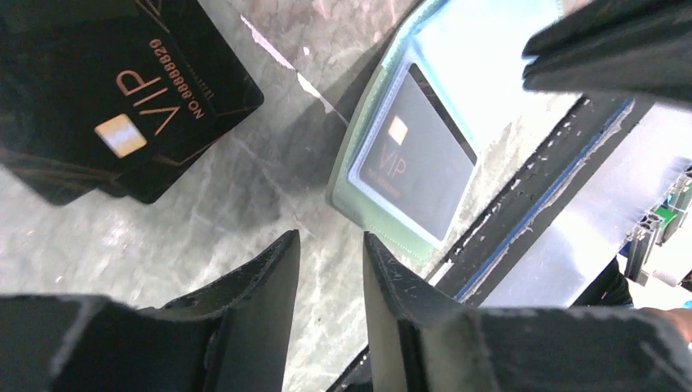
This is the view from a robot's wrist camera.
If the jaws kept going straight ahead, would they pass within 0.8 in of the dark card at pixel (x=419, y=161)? No.
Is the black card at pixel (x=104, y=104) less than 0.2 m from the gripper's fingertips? Yes.
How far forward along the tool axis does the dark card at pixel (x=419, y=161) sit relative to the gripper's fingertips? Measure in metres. 0.036 m.
